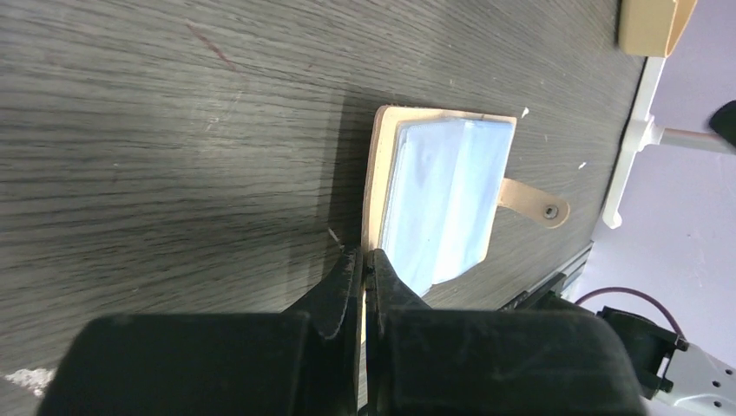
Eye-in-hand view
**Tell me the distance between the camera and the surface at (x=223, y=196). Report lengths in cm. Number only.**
11.3

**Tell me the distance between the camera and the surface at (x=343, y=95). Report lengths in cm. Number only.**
13.4

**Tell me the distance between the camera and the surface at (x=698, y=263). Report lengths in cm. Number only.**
62.9

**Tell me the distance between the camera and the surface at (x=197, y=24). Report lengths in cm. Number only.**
9.2

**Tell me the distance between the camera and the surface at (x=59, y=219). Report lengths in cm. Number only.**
8.4

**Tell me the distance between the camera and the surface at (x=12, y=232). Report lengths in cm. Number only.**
7.9

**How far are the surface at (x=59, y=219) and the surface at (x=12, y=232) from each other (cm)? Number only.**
0.8

